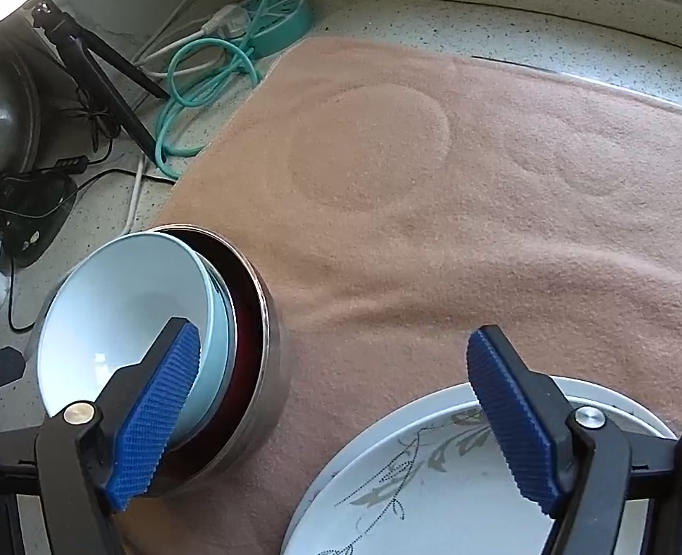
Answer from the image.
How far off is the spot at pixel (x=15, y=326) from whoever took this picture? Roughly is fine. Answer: about 38 centimeters
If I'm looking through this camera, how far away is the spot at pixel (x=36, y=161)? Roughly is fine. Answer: about 50 centimeters
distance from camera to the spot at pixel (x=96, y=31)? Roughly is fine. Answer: about 40 centimeters
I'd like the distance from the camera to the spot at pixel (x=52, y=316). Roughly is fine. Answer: about 20 centimeters
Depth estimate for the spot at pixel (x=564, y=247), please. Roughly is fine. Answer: about 22 centimeters
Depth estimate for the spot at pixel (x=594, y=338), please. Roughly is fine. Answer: about 20 centimeters
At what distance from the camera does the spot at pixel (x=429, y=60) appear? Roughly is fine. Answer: about 32 centimeters
